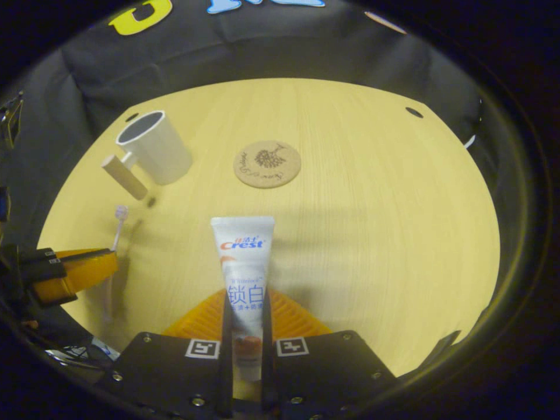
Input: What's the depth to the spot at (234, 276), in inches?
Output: About 4.7 in.
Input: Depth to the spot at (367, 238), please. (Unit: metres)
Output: About 0.182 m.
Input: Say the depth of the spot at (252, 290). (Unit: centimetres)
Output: About 11.9 cm.
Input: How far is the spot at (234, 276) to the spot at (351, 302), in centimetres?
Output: About 11.7 cm.
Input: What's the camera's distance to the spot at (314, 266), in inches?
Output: About 6.7 in.
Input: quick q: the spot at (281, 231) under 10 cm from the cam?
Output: No.
